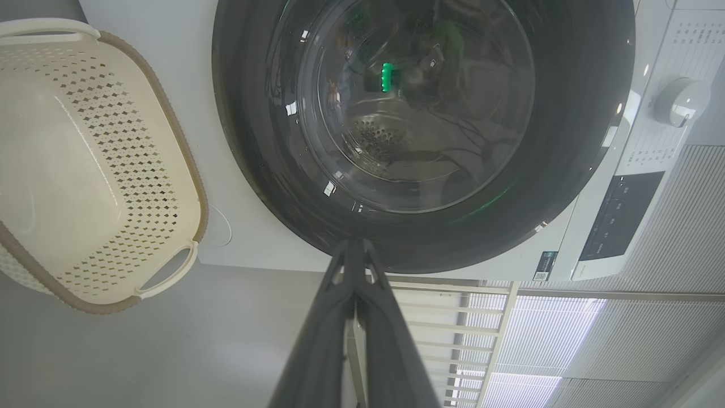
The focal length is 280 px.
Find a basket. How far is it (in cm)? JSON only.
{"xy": [104, 200], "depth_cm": 40.4}
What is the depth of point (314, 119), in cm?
37.4
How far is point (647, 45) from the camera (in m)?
0.270
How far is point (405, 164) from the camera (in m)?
0.389
